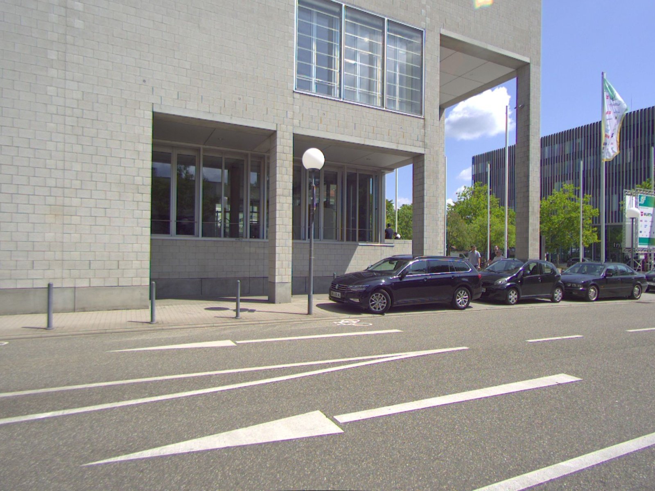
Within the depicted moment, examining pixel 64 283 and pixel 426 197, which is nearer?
pixel 64 283

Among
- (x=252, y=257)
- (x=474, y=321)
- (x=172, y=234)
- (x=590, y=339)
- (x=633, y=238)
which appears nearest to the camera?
(x=590, y=339)

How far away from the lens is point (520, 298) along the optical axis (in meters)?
13.8

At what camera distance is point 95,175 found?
9479 millimetres

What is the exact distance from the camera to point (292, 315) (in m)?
9.31

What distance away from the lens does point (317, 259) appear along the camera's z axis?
49.2 feet

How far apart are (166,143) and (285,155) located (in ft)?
14.0

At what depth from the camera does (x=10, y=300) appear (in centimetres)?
871

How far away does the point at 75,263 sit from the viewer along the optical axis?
931 cm

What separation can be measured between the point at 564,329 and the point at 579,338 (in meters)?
0.93

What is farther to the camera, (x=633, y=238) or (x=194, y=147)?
(x=633, y=238)

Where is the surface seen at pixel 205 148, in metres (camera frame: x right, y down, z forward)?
(-4.13, -3.16, 13.66)

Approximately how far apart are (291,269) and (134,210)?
6045 mm

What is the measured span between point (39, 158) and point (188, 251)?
16.0ft

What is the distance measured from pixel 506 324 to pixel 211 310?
21.2 ft

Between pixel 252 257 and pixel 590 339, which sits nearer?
pixel 590 339

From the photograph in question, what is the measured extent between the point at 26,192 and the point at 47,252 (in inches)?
52.7

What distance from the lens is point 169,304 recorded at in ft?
32.8

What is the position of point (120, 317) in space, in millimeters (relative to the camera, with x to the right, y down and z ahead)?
(-4235, 1408, 8180)

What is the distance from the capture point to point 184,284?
1286 centimetres

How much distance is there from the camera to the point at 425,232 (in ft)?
46.0

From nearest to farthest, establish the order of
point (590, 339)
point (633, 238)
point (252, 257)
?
1. point (590, 339)
2. point (252, 257)
3. point (633, 238)

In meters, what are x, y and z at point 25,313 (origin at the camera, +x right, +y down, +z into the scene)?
(-6.18, 1.34, 8.18)
